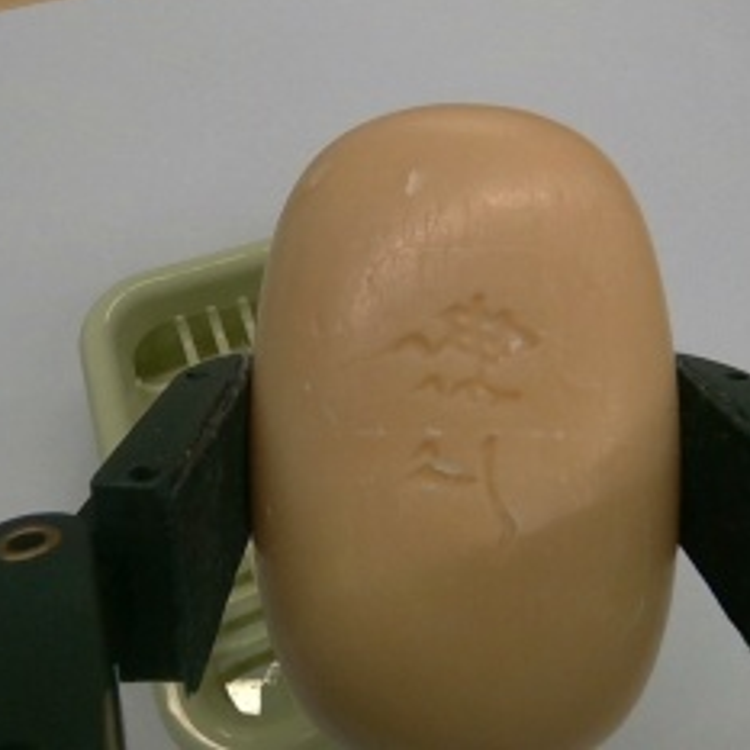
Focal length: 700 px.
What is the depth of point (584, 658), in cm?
7.6
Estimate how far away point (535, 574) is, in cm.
7.5
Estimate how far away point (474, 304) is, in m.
0.079
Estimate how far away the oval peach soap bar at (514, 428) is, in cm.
8.5
